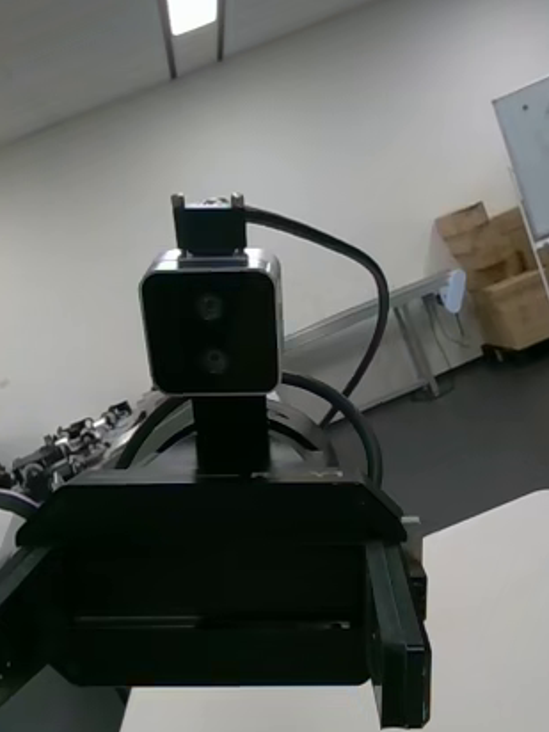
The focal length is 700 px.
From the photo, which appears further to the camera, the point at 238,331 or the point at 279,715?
the point at 279,715

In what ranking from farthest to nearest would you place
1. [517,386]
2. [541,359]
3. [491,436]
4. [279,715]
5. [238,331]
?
1. [541,359]
2. [517,386]
3. [491,436]
4. [279,715]
5. [238,331]

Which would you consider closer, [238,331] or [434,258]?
[238,331]

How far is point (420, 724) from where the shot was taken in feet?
0.465

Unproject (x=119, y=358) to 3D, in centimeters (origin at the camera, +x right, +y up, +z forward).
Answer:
(-109.2, 4.7, 505.9)

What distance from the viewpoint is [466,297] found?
525.5cm

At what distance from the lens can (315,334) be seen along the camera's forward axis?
4.995 meters

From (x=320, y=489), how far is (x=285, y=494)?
0.010 m

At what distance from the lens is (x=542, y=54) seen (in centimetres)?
503.7

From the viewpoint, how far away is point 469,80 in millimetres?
5031

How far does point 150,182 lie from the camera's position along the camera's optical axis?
502.7cm

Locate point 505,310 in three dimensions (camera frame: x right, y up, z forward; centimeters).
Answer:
(157.9, 38.0, 475.0)

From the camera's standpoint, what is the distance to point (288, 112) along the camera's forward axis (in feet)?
16.503

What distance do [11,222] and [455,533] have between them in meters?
4.642

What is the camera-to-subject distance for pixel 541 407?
3833 millimetres

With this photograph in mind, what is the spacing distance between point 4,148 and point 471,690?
201.64 inches

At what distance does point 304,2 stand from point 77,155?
1825 mm

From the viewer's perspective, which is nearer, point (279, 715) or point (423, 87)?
point (279, 715)

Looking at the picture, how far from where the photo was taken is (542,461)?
3.091 m

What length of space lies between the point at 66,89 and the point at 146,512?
16.378ft

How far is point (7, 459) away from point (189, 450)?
5212mm

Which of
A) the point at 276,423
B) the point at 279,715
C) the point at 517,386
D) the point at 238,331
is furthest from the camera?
the point at 517,386

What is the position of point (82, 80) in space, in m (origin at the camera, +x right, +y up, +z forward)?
(-1.206, 1.792, 4.666)
